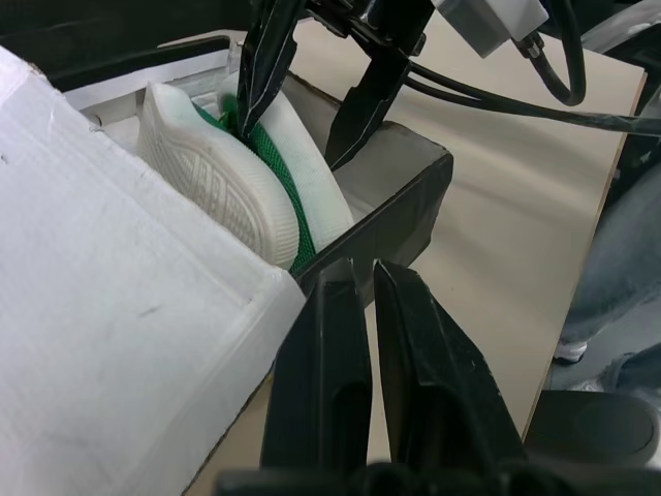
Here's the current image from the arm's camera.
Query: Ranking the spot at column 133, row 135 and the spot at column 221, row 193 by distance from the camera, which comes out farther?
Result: The spot at column 133, row 135.
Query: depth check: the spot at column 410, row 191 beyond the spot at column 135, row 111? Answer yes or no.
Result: No.
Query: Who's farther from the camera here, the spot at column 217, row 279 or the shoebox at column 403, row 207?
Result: The shoebox at column 403, row 207.
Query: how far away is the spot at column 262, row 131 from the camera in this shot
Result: 190 mm.
